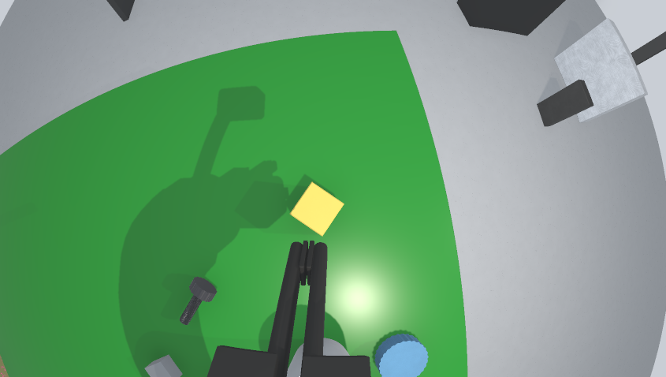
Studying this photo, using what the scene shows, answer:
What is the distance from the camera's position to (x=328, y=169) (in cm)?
28.8

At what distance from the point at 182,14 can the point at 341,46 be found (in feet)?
4.93

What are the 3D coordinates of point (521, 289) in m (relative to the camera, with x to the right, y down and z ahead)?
(1.000, 0.538, 1.092)

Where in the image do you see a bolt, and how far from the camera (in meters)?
[200,293], 0.231 meters

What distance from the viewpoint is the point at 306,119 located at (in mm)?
294

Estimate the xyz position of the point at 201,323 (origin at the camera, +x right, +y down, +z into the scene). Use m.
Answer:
(-0.151, 0.155, 0.252)

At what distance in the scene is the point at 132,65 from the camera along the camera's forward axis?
43.16 inches

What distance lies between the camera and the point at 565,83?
4.343 feet

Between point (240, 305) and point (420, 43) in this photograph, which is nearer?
point (240, 305)

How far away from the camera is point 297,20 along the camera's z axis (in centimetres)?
119.6

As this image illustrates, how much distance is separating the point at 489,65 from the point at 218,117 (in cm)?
156.9

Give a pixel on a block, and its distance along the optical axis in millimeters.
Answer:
(163, 368), 217 millimeters

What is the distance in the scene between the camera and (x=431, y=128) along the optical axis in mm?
1163

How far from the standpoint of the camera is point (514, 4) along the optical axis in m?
1.04

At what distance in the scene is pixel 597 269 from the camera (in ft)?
3.79

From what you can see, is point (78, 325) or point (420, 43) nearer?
point (78, 325)

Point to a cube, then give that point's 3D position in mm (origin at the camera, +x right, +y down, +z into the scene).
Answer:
(317, 209), at (-15, 19, 244)

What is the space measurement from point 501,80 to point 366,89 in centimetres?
143.6

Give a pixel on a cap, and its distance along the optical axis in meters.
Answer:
(401,356), 0.244 meters

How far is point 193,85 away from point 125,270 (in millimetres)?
250

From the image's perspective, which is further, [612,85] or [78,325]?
[612,85]
